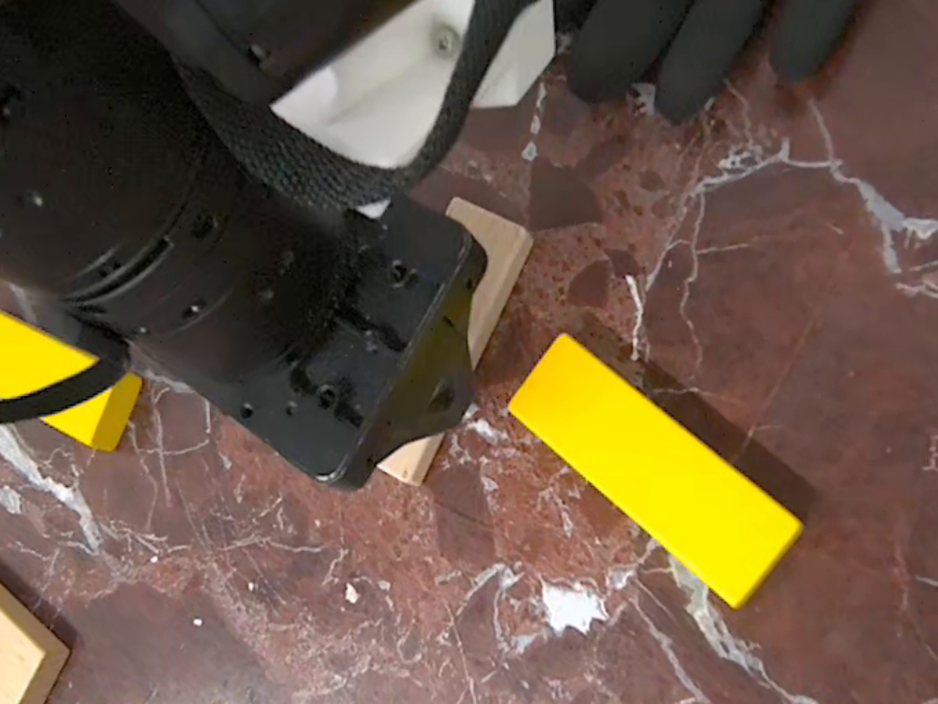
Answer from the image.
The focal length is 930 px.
1. For a two-finger grasp, how wide is the yellow block at pixel (x=671, y=483) (cm)? Use a full sentence.
To fit around the yellow block at pixel (x=671, y=483), the fingers should spread 2.9 cm.
2. From the image, estimate how long the yellow block at pixel (x=671, y=483) really is. Give it in cm. Use a full sentence.
The real-world length of the yellow block at pixel (x=671, y=483) comes to approximately 9.0 cm.
3. How far does the camera sit from the yellow block at pixel (x=671, y=483) (cm)? Use a full sentence.
From where the picture was taken, the yellow block at pixel (x=671, y=483) is about 27.8 cm away.
